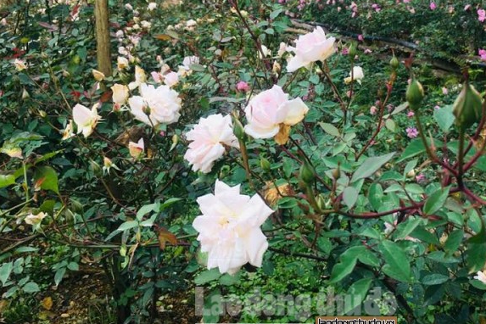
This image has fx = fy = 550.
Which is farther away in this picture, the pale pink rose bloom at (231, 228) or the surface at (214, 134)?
The surface at (214, 134) is the more distant one.
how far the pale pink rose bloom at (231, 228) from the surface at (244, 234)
approx 0.013 m
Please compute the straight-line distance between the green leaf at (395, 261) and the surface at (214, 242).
0.163 m or so.
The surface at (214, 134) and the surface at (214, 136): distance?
Around 0.003 m.
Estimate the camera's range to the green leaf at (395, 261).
0.471 m, roughly.
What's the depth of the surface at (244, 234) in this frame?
It's roughly 0.501 m from the lens.
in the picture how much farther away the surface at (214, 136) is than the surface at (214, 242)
Around 0.090 m, I think.
